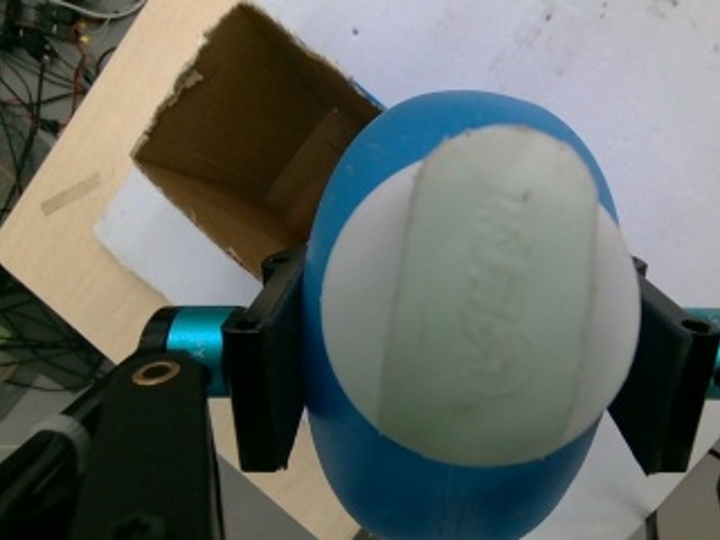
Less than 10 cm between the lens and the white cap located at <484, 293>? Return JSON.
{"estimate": true}
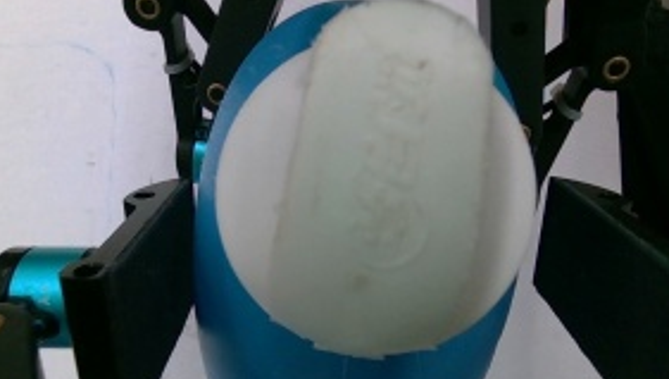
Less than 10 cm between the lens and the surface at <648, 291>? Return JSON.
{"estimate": true}
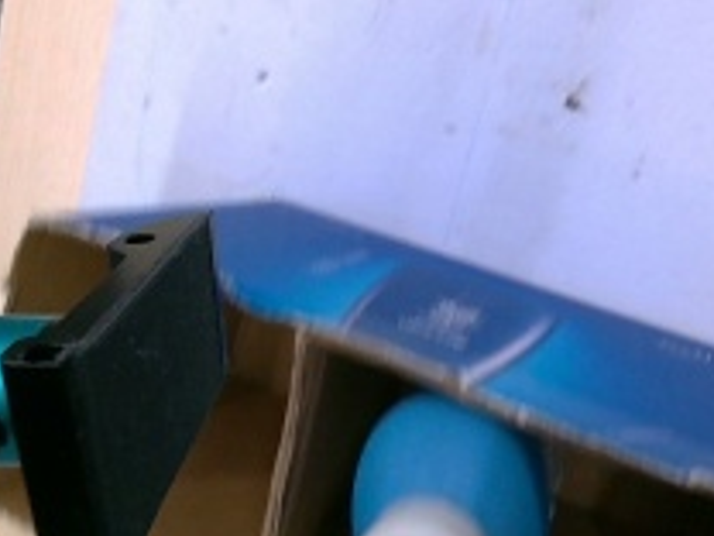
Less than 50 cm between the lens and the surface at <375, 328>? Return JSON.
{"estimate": true}
